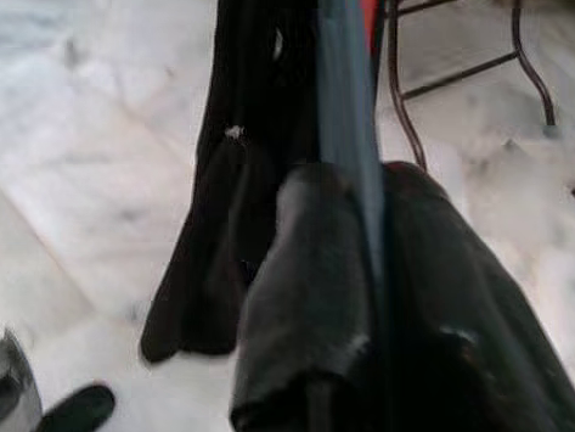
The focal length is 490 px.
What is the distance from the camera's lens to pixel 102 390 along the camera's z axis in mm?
734

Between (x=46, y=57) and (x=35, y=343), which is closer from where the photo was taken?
(x=35, y=343)

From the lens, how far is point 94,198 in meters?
0.965

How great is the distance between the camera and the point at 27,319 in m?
0.818

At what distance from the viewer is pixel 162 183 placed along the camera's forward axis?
1.005 m

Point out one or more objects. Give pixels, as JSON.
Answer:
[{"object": "dark hanger", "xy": [350, 174]}]

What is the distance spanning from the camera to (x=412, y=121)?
1.218 metres

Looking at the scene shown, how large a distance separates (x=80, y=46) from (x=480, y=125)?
1018mm

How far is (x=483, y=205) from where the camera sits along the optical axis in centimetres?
109.2

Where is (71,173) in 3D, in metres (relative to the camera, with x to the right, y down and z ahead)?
(-0.431, -0.085, 0.990)

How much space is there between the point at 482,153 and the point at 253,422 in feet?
4.032

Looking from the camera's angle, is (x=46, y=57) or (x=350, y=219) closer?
(x=350, y=219)

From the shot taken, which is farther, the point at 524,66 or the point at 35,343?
the point at 524,66

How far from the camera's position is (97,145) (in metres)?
1.037

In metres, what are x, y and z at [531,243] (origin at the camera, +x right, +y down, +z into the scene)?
(0.536, 0.061, 1.049)

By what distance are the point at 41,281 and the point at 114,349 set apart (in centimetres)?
18.5

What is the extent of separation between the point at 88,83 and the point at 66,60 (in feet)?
0.319

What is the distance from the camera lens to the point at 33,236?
0.904 m
